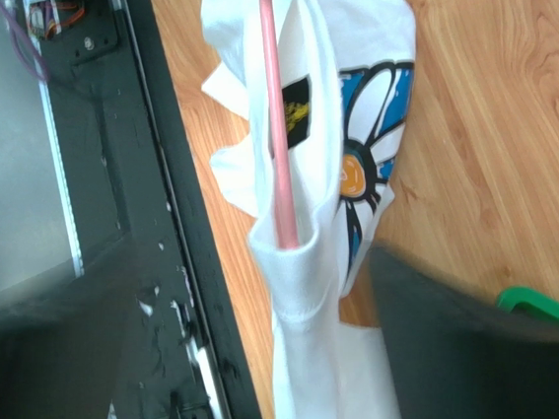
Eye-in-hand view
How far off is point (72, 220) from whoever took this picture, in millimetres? 482 mm
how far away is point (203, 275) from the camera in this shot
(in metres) 0.471 m
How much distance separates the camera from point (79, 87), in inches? 19.6 in
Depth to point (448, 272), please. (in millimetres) 407 mm
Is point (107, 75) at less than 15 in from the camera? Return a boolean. false
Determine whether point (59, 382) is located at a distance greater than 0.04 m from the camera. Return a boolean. true
